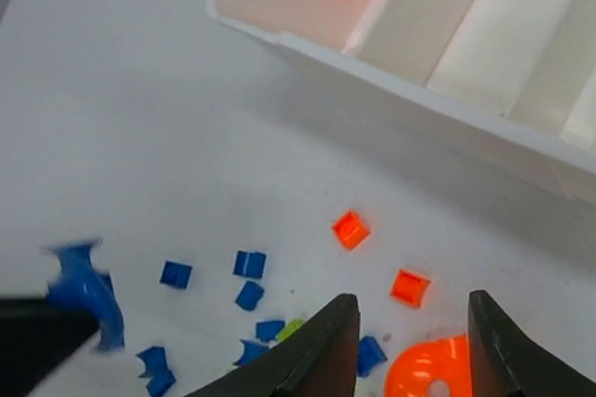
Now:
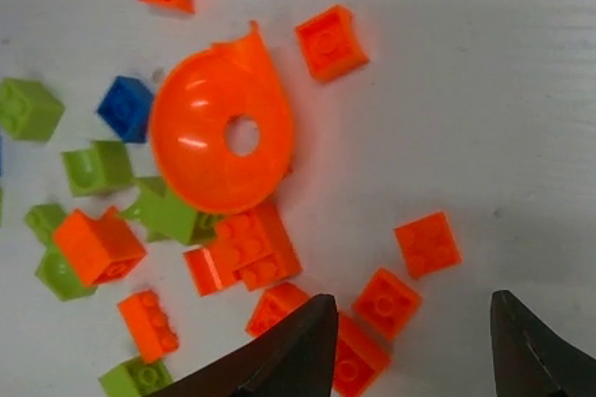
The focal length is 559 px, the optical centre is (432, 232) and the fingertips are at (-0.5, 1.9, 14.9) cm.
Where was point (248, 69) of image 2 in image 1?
[454, 357]
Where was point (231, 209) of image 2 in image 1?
out of view
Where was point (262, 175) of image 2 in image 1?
out of view
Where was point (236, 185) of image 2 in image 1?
out of view
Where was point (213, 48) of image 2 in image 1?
[436, 341]
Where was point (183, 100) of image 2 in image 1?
[412, 368]
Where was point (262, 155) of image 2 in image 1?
out of view
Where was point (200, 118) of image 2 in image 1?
[419, 382]
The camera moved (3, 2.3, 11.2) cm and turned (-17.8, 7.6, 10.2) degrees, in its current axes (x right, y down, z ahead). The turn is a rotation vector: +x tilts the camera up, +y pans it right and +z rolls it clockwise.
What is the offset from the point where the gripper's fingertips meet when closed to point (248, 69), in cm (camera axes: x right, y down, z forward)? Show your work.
In image 1: (454, 357)
Lens distortion: small
Without the rotation = (454, 357) rotated by (17.8, -7.6, -10.2) degrees = (386, 183)
Disparity in x = 386 - 248 = 138 px
Pixels from centre = 386 - 432 = -46 px
Depth = (focal length · move right - pixels from centre · move ahead) / disparity = (559 · 3 - (-46) · 11.2) / 138 = (1677 - (-515.2)) / 138 = 2192.2 / 138 = 15.9 cm
Right of the camera = (x - centre x) · depth / focal length = (248 - 432) · 15.9 / 559 = -5.2 cm
Down from the camera = (y - centre y) · depth / focal length = (69 - 232) · 15.9 / 559 = -4.6 cm
From the fingertips = (right, down, depth) - fingertips = (-5.2, -4.6, 15.9) - (-0.5, 1.9, 14.9) = (-4.7, -6.5, 1.0) cm
Between the fingers? no
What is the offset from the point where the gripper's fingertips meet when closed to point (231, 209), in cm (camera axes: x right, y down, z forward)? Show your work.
In image 1: out of view, so can't triangulate
Estimated depth ≈ 16.2 cm
Right of the camera = (x - centre x) · depth / focal length = (231 - 432) · 16.2 / 559 = -5.8 cm
Down from the camera = (y - centre y) · depth / focal length = (209 - 232) · 16.2 / 559 = -0.7 cm
From the fingertips = (right, down, depth) - fingertips = (-5.8, -0.7, 16.2) - (-0.5, 1.9, 14.9) = (-5.3, -2.6, 1.3) cm
Between the fingers? no
